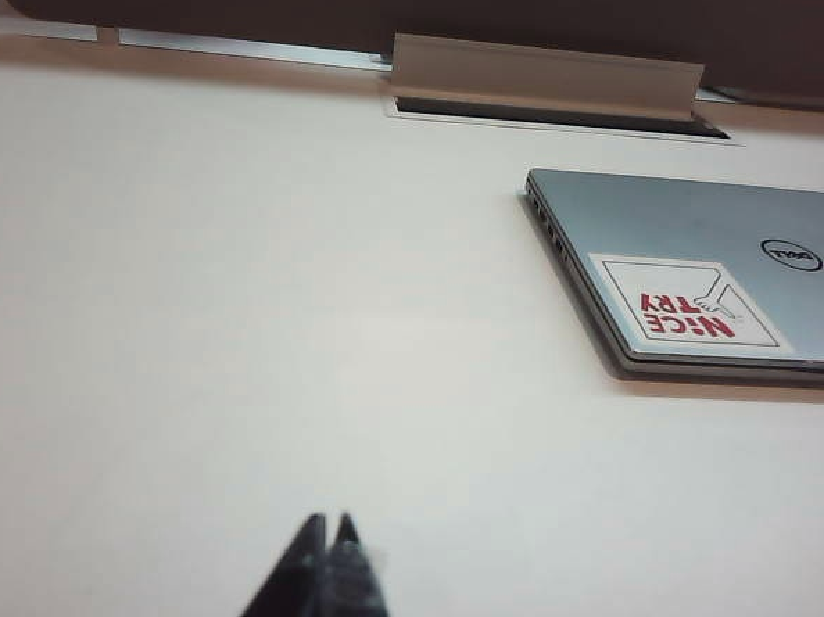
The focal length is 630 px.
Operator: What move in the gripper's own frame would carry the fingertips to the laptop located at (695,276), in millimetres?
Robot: Right: 197 mm, down: 107 mm, forward: 287 mm.
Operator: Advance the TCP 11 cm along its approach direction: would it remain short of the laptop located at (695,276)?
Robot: Yes.
